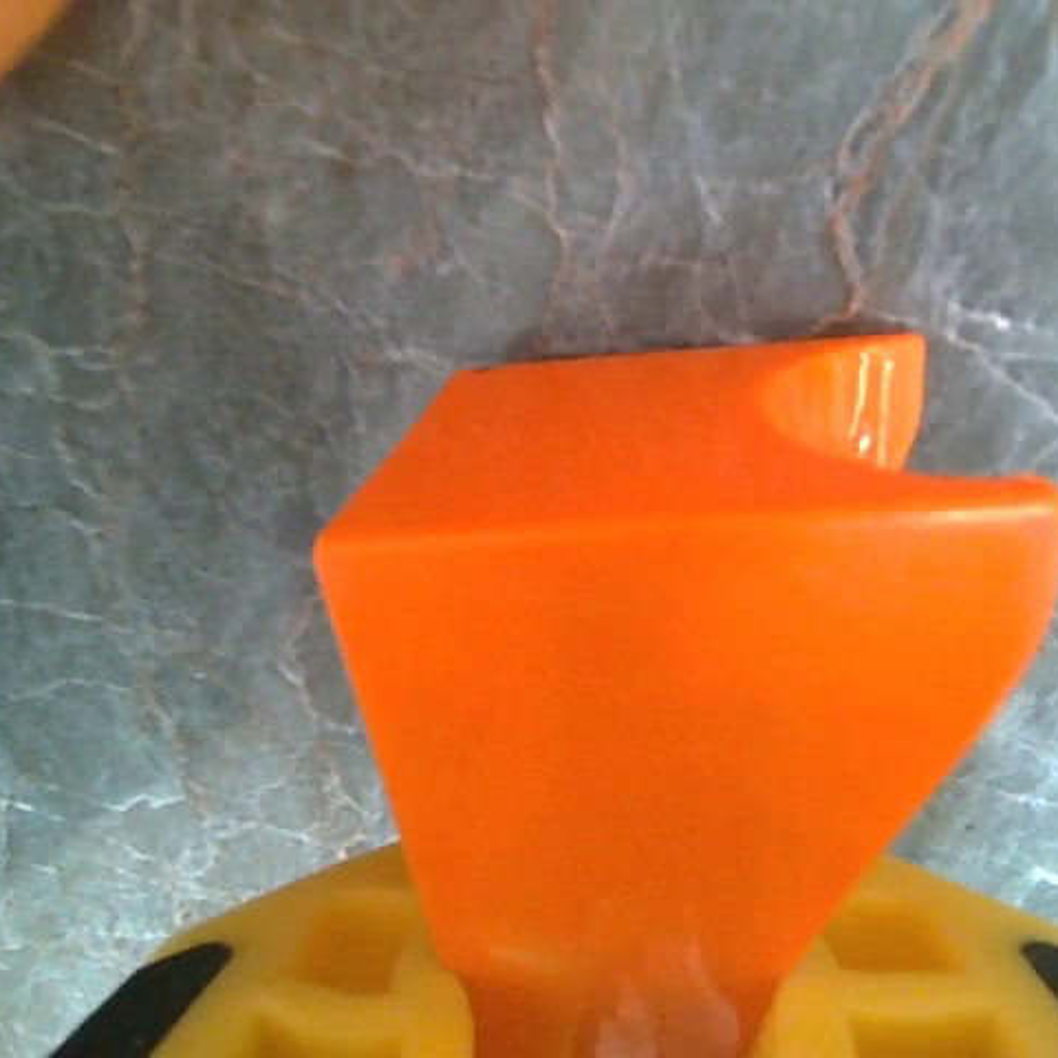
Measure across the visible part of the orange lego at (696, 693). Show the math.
Actual span ≈ 3.9 cm
Endpoints: (365, 725), (1030, 661)
Apparent span = √((1030 − 365)² + (725 − 661)²) = 668 px
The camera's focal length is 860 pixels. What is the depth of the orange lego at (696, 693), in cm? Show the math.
Depth = focal length × actual span / apparent span = 860 × 3.9 / 668 = 5.0 cm
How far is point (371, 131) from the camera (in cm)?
7.1
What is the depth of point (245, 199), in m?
0.076
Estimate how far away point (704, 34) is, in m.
0.063
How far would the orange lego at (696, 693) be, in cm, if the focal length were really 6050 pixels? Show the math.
Depth = focal length × actual span / apparent span = 6050 × 3.9 / 668 = 35.3 cm
